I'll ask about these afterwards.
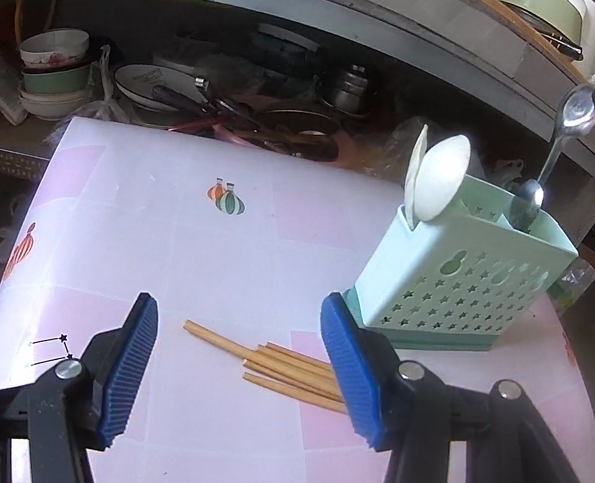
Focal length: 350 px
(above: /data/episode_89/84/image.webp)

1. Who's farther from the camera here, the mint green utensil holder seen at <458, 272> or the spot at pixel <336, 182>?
the spot at pixel <336, 182>
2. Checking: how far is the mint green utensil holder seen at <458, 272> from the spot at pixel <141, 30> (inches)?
33.3 inches
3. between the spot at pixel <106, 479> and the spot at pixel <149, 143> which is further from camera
the spot at pixel <149, 143>
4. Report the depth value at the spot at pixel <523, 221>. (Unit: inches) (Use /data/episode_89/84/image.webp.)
10.1 inches
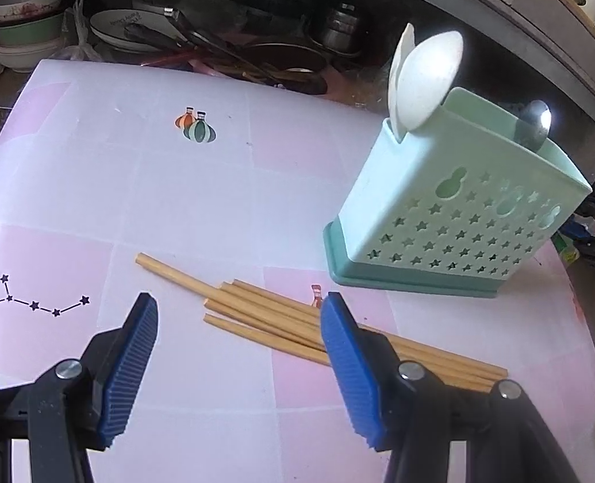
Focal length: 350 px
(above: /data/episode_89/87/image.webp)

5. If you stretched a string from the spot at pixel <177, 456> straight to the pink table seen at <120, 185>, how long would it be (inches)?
7.3 inches
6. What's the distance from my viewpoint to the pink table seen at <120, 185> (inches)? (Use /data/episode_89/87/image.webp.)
9.0 inches
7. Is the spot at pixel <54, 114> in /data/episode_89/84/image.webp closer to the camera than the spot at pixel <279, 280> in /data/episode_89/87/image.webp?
no
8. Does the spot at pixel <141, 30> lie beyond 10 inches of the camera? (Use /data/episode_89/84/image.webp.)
yes
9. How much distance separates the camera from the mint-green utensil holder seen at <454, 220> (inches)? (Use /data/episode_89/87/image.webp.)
8.4 inches
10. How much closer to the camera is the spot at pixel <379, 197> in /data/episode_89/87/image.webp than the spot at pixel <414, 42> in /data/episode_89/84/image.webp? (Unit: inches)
6.1 inches
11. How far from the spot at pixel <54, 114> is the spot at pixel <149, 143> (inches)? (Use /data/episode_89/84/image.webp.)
13.3 inches
